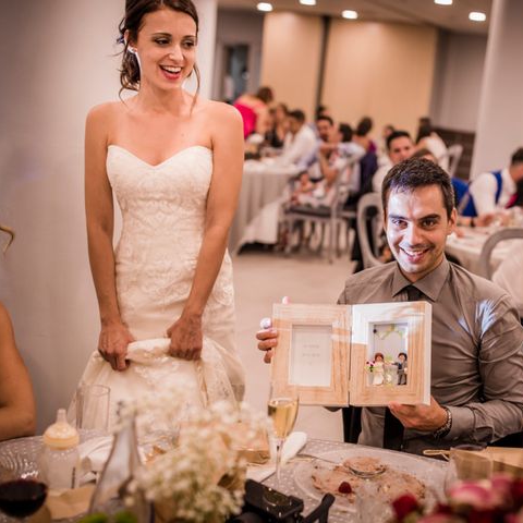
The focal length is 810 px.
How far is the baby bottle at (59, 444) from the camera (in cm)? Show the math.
Edge pixels: (61, 408), (59, 491)
Physical span ≈ 15.2 cm
Apparent span = √((61 - 59)² + (491 - 408)²) = 83 px
Depth = focal length · physical span / apparent span = 810 · 15.2 / 83 = 148.3 cm
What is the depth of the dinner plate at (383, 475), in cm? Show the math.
Edge pixels: (293, 469), (441, 494)
Physical span ≈ 32.7 cm
Apparent span = √((441 - 293)² + (494 - 469)²) = 150 px
Depth = focal length · physical span / apparent span = 810 · 32.7 / 150 = 176.6 cm
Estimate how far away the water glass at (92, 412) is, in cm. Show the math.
Edge pixels: (92, 384), (92, 434)
Physical span ≈ 10.0 cm
Apparent span = 434 - 384 = 50 px
Depth = focal length · physical span / apparent span = 810 · 10.0 / 50 = 162.0 cm
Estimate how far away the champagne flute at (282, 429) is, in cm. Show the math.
Edge pixels: (291, 393), (277, 478)
Physical span ≈ 16.3 cm
Apparent span = √((291 - 277)² + (478 - 393)²) = 86 px
Depth = focal length · physical span / apparent span = 810 · 16.3 / 86 = 153.5 cm
